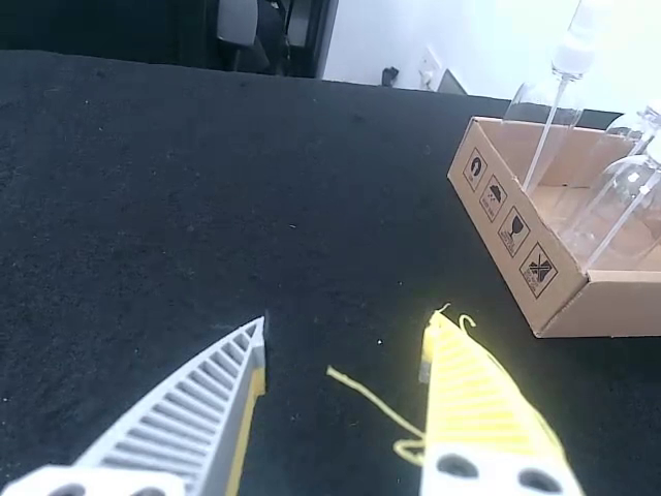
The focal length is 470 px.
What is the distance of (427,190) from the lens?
341 mm

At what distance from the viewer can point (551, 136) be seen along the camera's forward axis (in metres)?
0.313

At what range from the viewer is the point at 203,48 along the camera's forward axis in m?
0.600

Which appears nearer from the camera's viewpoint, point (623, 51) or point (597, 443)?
point (597, 443)

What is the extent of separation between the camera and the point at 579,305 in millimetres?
239

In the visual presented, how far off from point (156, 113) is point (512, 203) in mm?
257

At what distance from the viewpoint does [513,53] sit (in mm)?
1253

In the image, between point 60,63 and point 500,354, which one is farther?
point 60,63

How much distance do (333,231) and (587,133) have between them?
0.674 feet

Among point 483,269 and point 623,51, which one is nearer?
point 483,269

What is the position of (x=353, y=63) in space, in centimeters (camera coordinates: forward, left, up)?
(176.1, -12.7, 66.8)

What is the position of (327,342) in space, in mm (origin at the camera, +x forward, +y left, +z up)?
(236, -4, -50)

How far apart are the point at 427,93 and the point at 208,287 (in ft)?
1.000

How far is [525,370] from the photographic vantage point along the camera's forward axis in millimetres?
246

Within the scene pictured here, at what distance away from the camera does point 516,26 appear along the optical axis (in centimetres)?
123.3

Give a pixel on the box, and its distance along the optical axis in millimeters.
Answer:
[516, 243], 275 millimeters

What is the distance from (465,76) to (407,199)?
128.8 cm

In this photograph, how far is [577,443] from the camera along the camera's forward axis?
22.2 centimetres
